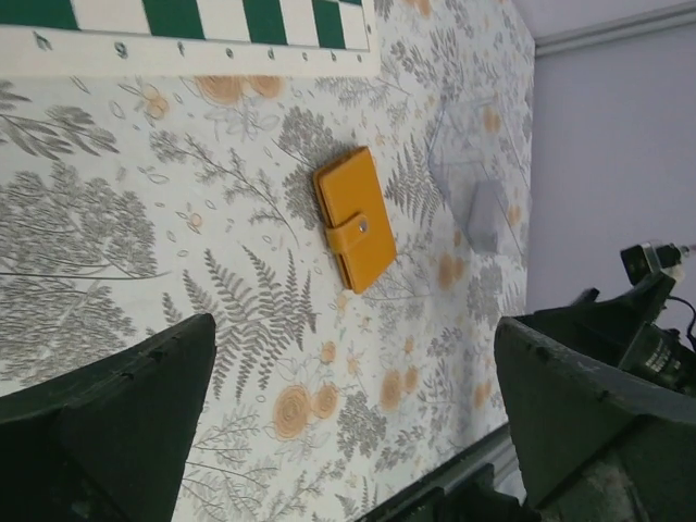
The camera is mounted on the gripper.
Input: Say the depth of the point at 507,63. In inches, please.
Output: 29.7 inches
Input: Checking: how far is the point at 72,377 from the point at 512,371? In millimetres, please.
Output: 106 millimetres
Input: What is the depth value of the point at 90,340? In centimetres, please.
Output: 22.7 centimetres
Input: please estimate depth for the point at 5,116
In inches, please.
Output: 7.8 inches
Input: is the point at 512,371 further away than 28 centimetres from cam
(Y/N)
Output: N
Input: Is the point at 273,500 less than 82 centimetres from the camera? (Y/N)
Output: Y
